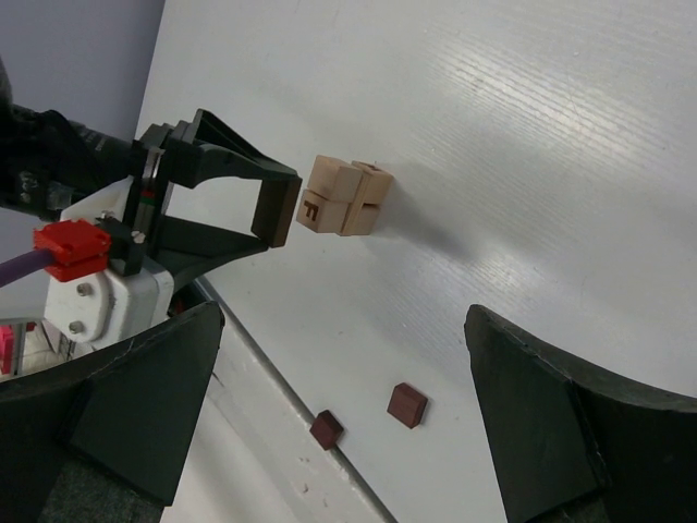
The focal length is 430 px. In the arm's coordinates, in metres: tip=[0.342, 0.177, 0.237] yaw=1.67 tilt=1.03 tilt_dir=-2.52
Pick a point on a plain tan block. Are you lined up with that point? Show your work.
Plain tan block: pixel (320, 215)
Spot straight below the gripper: (543, 274)
Error right in the picture: about -0.157 m
Error up in the picture: about 0.047 m
Picture right, in the arm's axes = (cos(yaw), sin(yaw)) = (cos(1.67), sin(1.67)) = (-0.099, 0.995)
Picture up, in the arm's axes = (-sin(yaw), cos(yaw)) = (-0.995, -0.099)
Move = error right * picture right + error up * picture up = -0.157 * (-0.099, 0.995) + 0.047 * (-0.995, -0.099) = (-0.031, -0.161) m
New position = tip + move = (0.342, 0.177) + (-0.031, -0.161) = (0.311, 0.016) m
Distance to move = sqrt((-0.031)^2 + (-0.161)^2) = 0.164 m
Lined up (within 0.02 m)? 0.164 >= 0.02, so no
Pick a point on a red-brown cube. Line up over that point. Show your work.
Red-brown cube: pixel (407, 402)
Spot straight below the gripper: (543, 274)
Error right in the picture: about -0.113 m
Error up in the picture: about -0.121 m
Picture right, in the arm's axes = (cos(yaw), sin(yaw)) = (cos(1.67), sin(1.67)) = (-0.099, 0.995)
Picture up, in the arm's axes = (-sin(yaw), cos(yaw)) = (-0.995, -0.099)
Move = error right * picture right + error up * picture up = -0.113 * (-0.099, 0.995) + (-0.121) * (-0.995, -0.099) = (0.132, -0.100) m
New position = tip + move = (0.342, 0.177) + (0.132, -0.100) = (0.474, 0.077) m
Distance to move = sqrt(0.132^2 + (-0.100)^2) = 0.166 m
Lined up already (within 0.02 m)? 0.166 >= 0.02, so no
